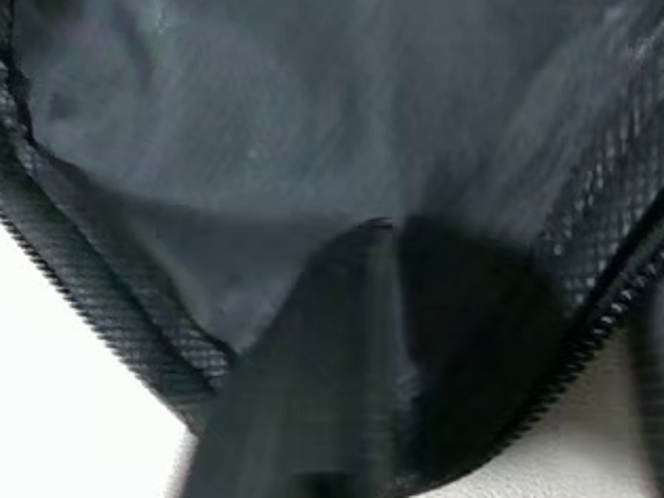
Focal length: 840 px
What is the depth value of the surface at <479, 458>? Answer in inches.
About 3.8 inches
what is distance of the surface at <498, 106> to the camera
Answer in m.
About 0.097 metres
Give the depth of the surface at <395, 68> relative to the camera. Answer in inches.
About 4.1 inches
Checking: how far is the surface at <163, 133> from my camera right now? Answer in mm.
About 124 millimetres
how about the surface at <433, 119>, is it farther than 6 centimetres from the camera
Yes
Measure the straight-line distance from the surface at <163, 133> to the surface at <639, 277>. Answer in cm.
About 7.5 centimetres
